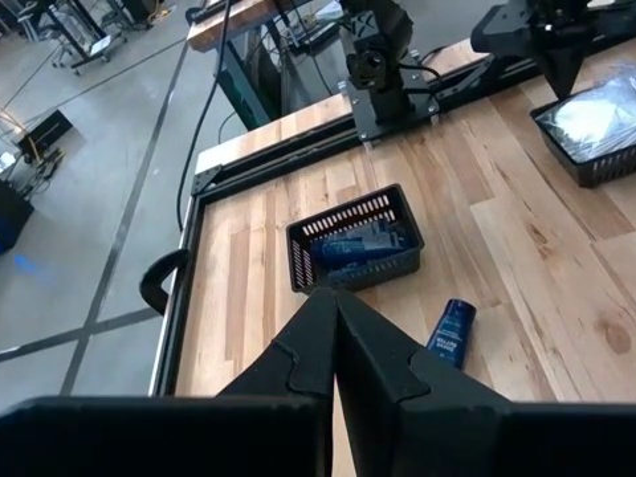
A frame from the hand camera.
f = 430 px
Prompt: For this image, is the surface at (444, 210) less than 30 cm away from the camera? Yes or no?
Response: no

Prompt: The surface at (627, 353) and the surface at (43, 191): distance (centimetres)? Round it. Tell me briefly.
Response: 428 cm

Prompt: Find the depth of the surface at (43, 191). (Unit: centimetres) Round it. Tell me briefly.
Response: Depth: 365 cm.

